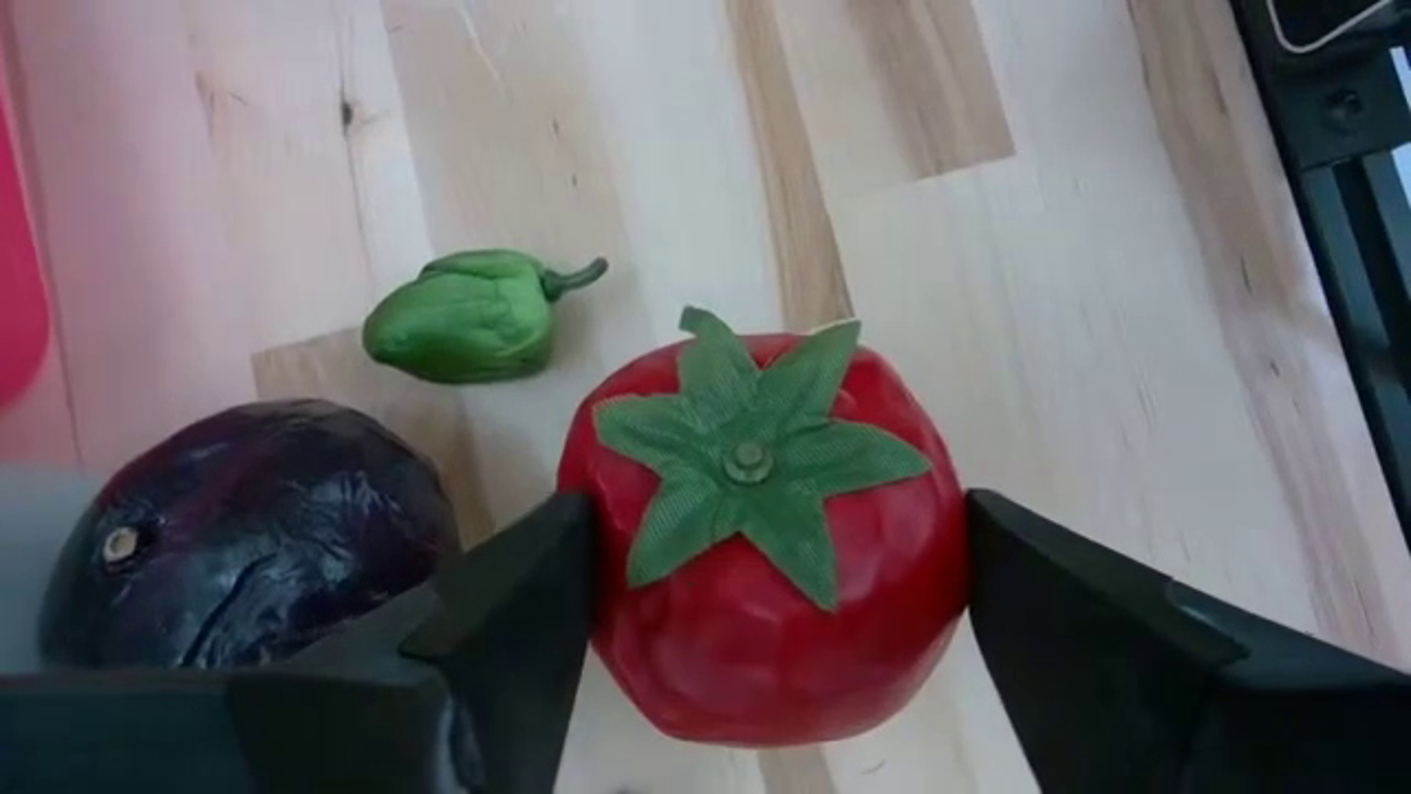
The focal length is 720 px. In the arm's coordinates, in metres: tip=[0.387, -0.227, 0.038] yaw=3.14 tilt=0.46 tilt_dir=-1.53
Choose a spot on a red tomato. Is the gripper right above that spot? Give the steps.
Red tomato: at (746, 669)
Spot straight below the gripper: (778, 529)
Gap right in the picture ~ -0.005 m
Gap up in the picture ~ -0.016 m
Picture right, in the arm's axes = (cos(yaw), sin(yaw)) = (cos(3.14), sin(3.14)) = (-1.000, 0.002)
Picture up, in the arm's axes = (-sin(yaw), cos(yaw)) = (-0.002, -1.000)
Move = gap right * picture right + gap up * picture up = -0.005 * (-1.000, 0.002) + (-0.016) * (-0.002, -1.000) = (0.005, 0.016) m
New position = tip + move = (0.387, -0.227) + (0.005, 0.016) = (0.392, -0.211) m
Distance to move = sqrt(0.005**2 + 0.016**2) = 0.017 m
Lined up (within 0.02 m)? 0.017 < 0.02, so yes
